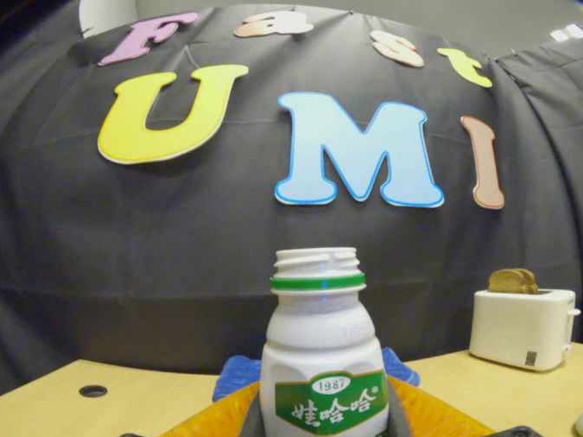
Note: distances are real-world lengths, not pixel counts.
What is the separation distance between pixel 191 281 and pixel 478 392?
22.25 inches

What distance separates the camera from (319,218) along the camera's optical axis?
0.540 m

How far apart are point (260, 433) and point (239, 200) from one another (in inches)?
18.92

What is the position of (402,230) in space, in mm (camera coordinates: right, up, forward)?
(237, -23, 554)

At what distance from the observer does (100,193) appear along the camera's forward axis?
51.1 cm

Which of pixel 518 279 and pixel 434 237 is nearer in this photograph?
pixel 518 279

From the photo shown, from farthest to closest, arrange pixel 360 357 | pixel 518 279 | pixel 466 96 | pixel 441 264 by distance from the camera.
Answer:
pixel 466 96 → pixel 441 264 → pixel 518 279 → pixel 360 357

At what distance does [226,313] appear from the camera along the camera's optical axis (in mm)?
489

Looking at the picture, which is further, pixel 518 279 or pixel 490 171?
pixel 490 171

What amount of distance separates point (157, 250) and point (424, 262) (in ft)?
1.842

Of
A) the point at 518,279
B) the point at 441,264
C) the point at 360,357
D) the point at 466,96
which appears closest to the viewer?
the point at 360,357

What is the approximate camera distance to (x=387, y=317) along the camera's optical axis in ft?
1.690

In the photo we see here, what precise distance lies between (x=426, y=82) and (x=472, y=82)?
0.828ft

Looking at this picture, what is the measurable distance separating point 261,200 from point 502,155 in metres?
0.726

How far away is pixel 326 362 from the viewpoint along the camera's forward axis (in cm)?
8.4

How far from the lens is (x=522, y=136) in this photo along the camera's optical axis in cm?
68.4

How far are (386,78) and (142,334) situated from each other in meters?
0.925

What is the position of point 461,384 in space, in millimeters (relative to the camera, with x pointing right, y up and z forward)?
(288, -312, 320)

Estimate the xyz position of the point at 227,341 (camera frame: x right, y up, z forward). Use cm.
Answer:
(-13.2, -26.7, 47.9)

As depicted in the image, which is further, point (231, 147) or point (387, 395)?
point (231, 147)

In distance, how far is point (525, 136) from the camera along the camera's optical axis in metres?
0.687

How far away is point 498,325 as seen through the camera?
1.307 ft

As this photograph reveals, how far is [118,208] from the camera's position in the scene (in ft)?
1.671
